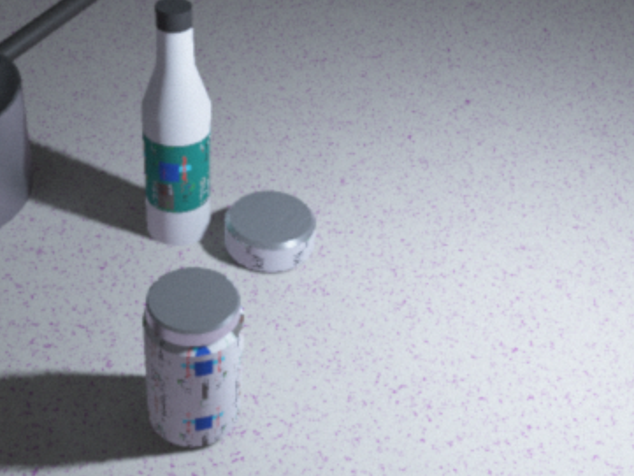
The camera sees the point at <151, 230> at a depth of 80.9 centimetres.
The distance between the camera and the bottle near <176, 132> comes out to 72.4 centimetres.
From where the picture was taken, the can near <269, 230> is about 78.2 centimetres away.
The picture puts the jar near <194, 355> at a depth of 57.0 centimetres.
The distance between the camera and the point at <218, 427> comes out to 63.2 centimetres.
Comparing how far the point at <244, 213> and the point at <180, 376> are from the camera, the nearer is the point at <180, 376>.
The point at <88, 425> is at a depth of 64.8 centimetres.
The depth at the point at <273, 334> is 73.4 centimetres.
